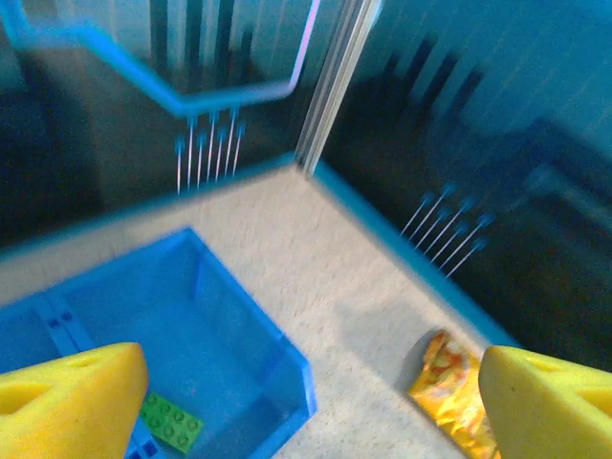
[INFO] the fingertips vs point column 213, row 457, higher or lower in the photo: Higher.
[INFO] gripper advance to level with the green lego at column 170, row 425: 0.167 metres.
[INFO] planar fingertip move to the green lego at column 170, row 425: Left 0.138 metres, down 0.266 metres.
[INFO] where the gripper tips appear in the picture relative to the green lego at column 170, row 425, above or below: Above.
